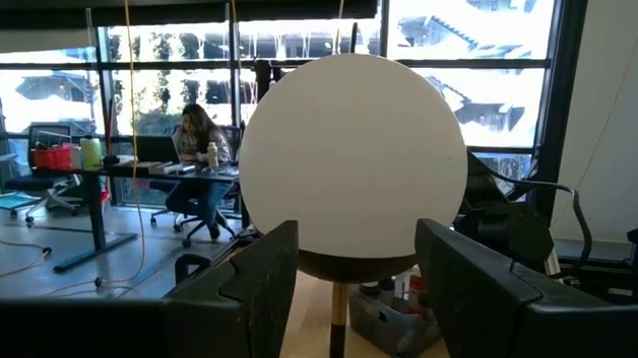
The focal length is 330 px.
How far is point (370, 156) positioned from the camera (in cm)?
24.0

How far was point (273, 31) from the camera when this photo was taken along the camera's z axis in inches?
120.61

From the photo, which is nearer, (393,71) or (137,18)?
(393,71)

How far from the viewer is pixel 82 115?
353.0 centimetres

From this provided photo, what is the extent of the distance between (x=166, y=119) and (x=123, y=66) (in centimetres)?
67.4

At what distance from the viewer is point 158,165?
225.4 cm

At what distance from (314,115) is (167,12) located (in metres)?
3.499

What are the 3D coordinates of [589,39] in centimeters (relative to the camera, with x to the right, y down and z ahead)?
(216.9, -112.3, 260.5)

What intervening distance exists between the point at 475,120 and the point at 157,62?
3254 mm

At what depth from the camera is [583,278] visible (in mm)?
776

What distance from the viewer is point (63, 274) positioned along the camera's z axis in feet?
7.591

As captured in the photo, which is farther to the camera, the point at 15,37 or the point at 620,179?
the point at 15,37

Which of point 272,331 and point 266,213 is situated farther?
point 266,213

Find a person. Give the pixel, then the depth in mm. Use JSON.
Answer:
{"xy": [200, 147], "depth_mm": 2580}

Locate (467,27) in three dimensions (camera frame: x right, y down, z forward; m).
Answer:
(1.425, -1.449, 3.126)

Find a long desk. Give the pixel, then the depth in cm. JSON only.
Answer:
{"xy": [114, 172], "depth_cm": 215.4}

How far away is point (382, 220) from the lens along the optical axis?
0.235m

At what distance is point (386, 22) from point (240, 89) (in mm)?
1579

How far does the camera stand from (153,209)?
3458 millimetres
